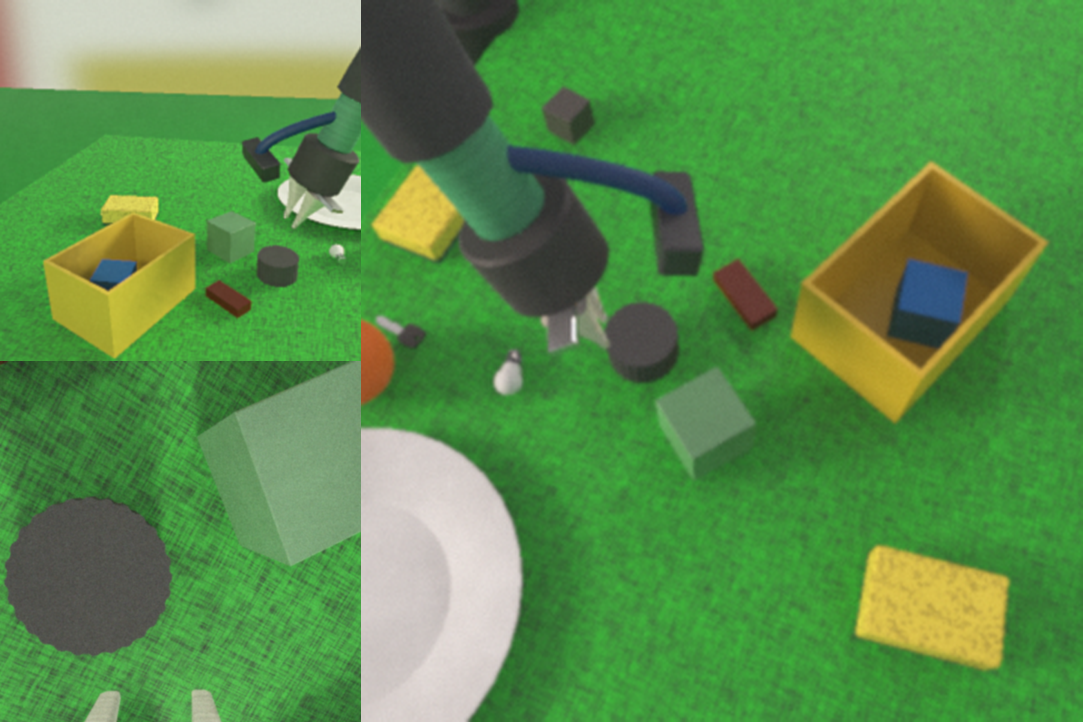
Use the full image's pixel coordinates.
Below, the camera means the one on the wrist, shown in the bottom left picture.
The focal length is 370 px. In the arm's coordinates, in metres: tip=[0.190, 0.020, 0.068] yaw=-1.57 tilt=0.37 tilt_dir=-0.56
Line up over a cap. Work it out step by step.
Cap: at (88, 575)
Spot straight below the gripper: (137, 611)
Offset right in the picture ≈ -0.018 m
Offset up in the picture ≈ 0.024 m
Picture right, in the arm's axes = (cos(yaw), sin(yaw)) = (cos(-1.57), sin(-1.57)) = (0.001, -1.000)
Picture up, in the arm's axes = (-sin(yaw), cos(yaw)) = (1.000, 0.001)
Move = offset right * picture right + offset up * picture up = -0.018 * (0.001, -1.000) + 0.024 * (1.000, 0.001) = (0.024, 0.018) m
New position = tip + move = (0.190, 0.020) + (0.024, 0.018) = (0.214, 0.038) m
Distance to move = sqrt(0.024^2 + 0.018^2) = 0.030 m
Lined up before the move (within 0.02 m)? 0.030 >= 0.02, so no
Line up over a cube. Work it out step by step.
Cube: at (312, 463)
Spot straight below the gripper: (137, 611)
Offset right in the picture ≈ 0.053 m
Offset up in the picture ≈ 0.060 m
Picture right, in the arm's axes = (cos(yaw), sin(yaw)) = (cos(-1.57), sin(-1.57)) = (0.001, -1.000)
Picture up, in the arm's axes = (-sin(yaw), cos(yaw)) = (1.000, 0.001)
Move = offset right * picture right + offset up * picture up = 0.053 * (0.001, -1.000) + 0.060 * (1.000, 0.001) = (0.060, -0.053) m
New position = tip + move = (0.190, 0.020) + (0.060, -0.053) = (0.250, -0.033) m
Distance to move = sqrt(0.060^2 + (-0.053)^2) = 0.080 m
Lined up before the move (within 0.02 m)? 0.080 >= 0.02, so no
